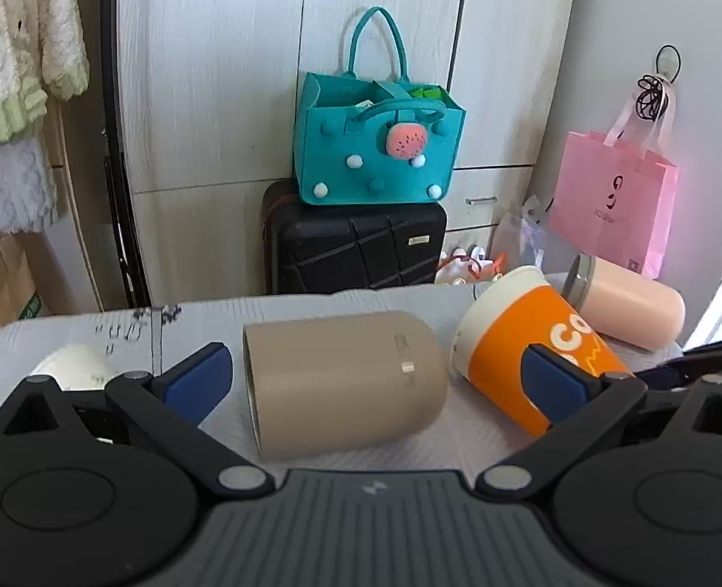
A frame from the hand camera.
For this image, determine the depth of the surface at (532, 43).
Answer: 933 mm
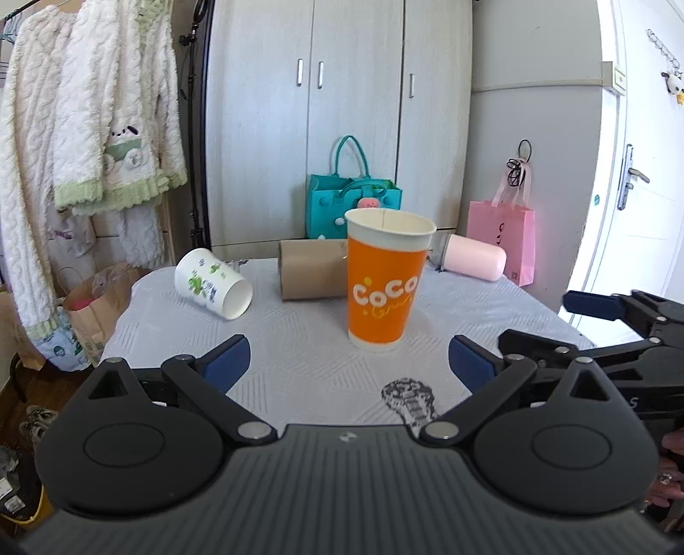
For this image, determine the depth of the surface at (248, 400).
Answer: 248 mm
